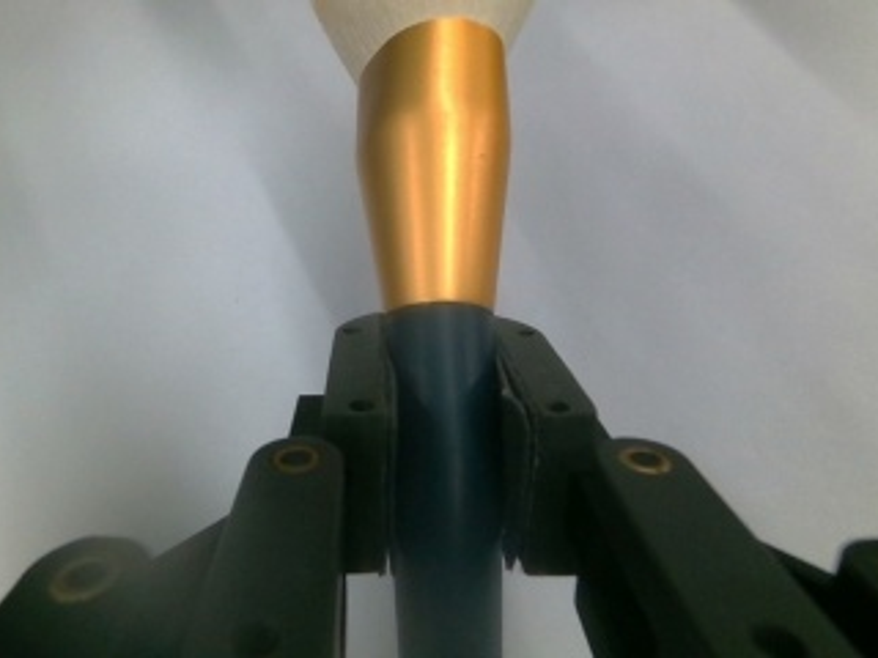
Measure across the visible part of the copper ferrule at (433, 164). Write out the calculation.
True size ≈ 2.0 cm
Endpoints: (360, 164), (506, 164)
Apparent size = 506 − 360 = 146 px
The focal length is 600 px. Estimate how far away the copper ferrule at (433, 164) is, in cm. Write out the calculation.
Distance from the camera = focal length × true size ÷ apparent size = 600 × 2.0 ÷ 146 = 8.2 cm
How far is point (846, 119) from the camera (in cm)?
18.4
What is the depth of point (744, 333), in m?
0.158
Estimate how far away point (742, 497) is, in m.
0.142
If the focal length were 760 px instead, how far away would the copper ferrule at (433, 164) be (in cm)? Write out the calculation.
Distance from the camera = focal length × true size ÷ apparent size = 760 × 2.0 ÷ 146 = 10.4 cm
